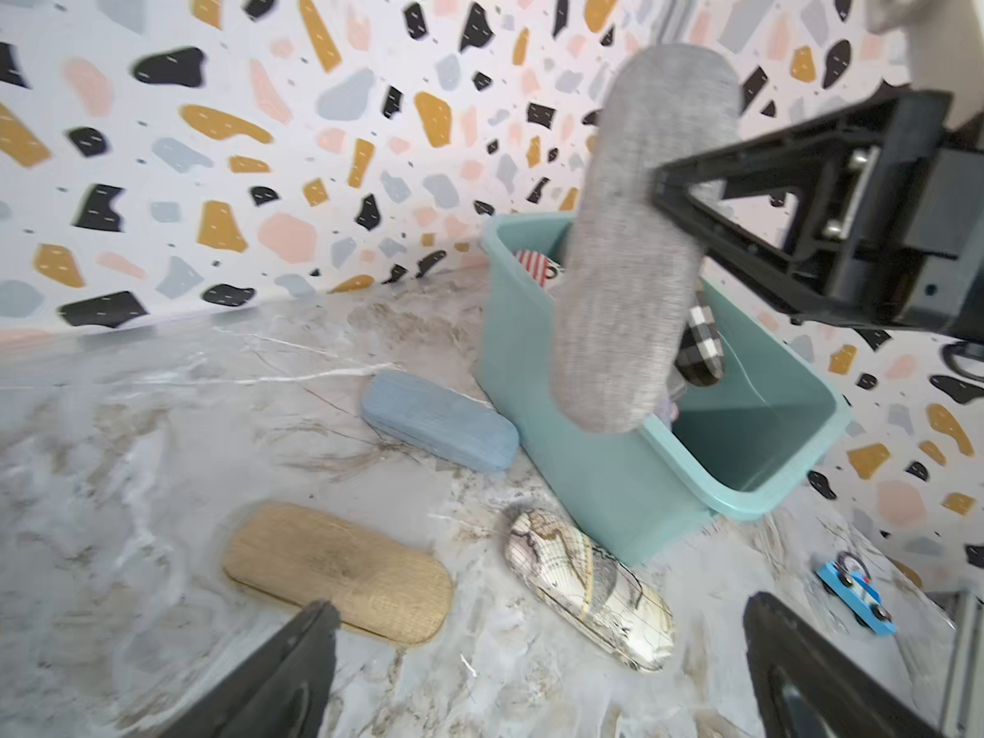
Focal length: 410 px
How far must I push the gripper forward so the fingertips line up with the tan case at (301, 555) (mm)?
148 millimeters
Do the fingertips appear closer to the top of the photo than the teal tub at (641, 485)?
no
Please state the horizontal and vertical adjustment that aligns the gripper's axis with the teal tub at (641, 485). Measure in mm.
78 millimeters right, 118 millimeters down
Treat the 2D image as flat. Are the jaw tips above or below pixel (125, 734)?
above
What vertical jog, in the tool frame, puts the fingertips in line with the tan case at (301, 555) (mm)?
145 millimeters down
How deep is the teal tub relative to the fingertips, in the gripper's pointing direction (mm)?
185 millimeters
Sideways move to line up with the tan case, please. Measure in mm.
167 millimeters left
